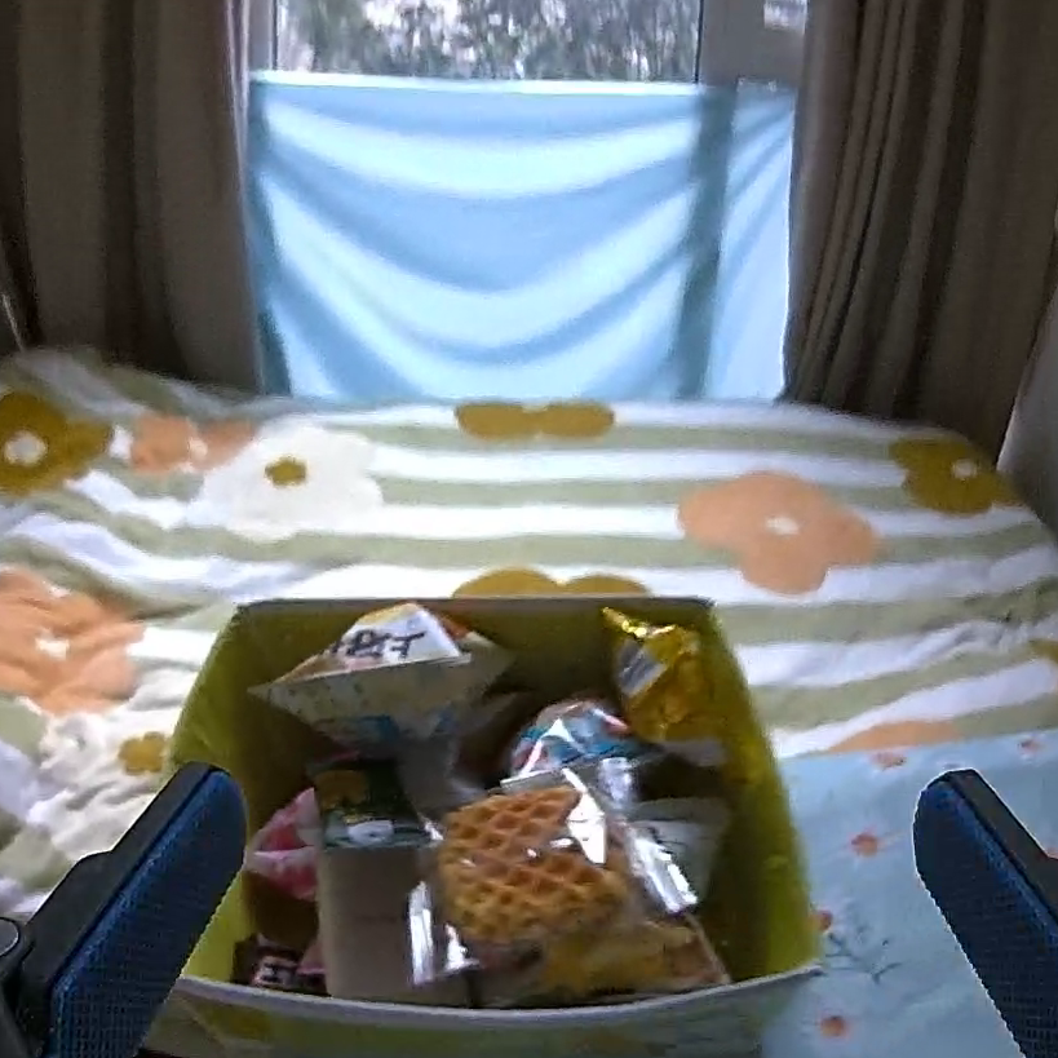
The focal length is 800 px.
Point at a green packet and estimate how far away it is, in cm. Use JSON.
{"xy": [364, 802], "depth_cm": 37.2}
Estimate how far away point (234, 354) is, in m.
1.49
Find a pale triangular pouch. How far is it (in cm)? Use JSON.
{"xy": [384, 667], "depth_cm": 37.5}
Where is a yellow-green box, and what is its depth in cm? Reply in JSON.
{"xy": [752, 789], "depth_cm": 40.0}
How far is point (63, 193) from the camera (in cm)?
116.3
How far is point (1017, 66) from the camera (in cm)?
111.2
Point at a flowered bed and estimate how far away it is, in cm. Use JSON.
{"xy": [455, 518], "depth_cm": 110.6}
